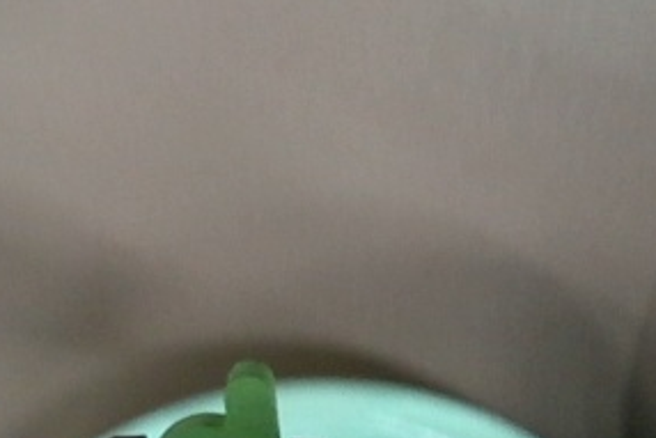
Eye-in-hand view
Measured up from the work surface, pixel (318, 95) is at 0.0 cm.
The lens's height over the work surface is 22.3 cm.
